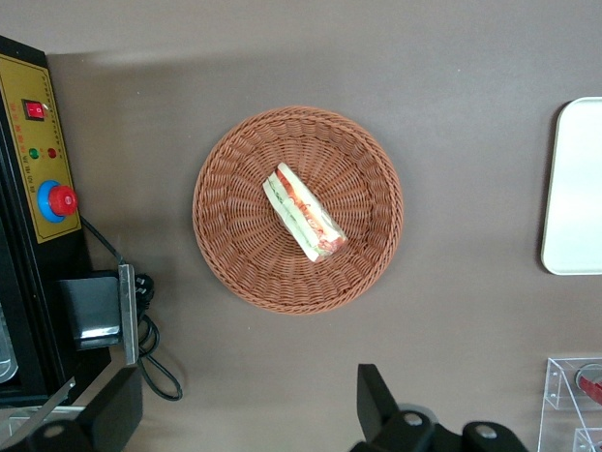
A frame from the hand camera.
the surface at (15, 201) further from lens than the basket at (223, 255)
no
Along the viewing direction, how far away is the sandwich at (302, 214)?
Roughly 0.479 meters from the viewpoint.
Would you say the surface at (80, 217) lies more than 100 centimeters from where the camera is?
no
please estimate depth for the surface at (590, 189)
Close to 0.563 meters.
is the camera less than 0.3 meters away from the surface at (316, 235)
no
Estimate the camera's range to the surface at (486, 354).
Somewhere near 0.622 meters.
